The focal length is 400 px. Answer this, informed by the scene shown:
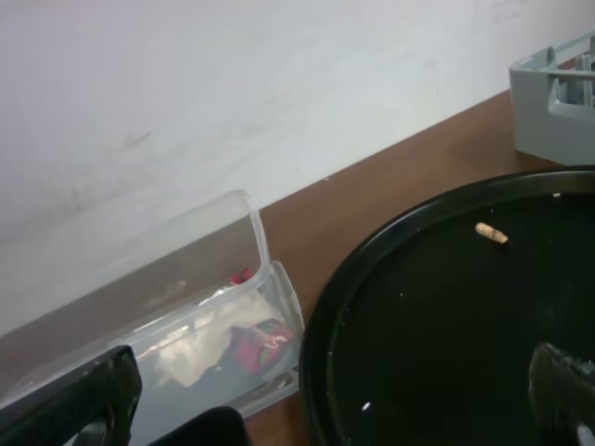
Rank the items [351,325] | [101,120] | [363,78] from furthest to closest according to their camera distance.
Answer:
[363,78]
[101,120]
[351,325]

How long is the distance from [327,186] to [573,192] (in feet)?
1.118

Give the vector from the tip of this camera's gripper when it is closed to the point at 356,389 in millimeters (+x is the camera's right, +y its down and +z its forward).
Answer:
(35, 89, 197)

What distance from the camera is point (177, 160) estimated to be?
1.937 ft

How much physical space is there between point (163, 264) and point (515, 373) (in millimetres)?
502

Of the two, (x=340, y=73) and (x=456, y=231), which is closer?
(x=456, y=231)

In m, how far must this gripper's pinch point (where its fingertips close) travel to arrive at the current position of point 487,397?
0.202

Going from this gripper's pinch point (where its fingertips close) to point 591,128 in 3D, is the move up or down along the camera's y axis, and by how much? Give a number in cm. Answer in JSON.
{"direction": "up", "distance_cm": 12.6}

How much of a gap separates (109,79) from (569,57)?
57.9 centimetres

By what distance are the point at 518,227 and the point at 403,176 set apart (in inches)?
8.36

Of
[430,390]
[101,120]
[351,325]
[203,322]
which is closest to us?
[430,390]

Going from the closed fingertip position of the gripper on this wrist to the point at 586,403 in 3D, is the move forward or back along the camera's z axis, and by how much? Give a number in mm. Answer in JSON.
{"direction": "back", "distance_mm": 26}

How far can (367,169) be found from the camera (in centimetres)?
61.9

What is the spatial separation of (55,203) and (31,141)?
0.278 ft

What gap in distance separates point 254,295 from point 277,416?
13.0 centimetres

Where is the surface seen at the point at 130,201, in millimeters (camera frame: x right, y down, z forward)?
(-235, -31, 597)

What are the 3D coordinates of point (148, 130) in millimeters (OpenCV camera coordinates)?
(-200, -125, 566)

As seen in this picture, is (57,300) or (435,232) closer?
(435,232)

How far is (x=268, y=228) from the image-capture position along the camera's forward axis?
0.580m

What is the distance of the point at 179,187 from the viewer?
0.605m

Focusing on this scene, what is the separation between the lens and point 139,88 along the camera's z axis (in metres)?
0.543

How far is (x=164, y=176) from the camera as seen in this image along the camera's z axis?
1.950 feet

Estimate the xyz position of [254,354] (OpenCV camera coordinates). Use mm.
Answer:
(-35, 112, 346)

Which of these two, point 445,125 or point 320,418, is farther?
point 445,125

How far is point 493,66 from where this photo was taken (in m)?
0.649

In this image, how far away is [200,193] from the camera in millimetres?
616

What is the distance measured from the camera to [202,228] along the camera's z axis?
63.9cm
